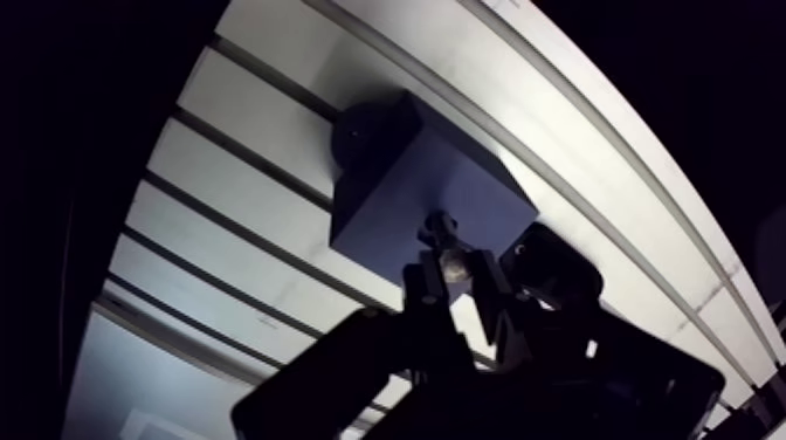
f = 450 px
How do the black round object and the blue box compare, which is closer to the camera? the blue box
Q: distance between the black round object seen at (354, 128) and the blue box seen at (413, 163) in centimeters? around 6.5 centimetres
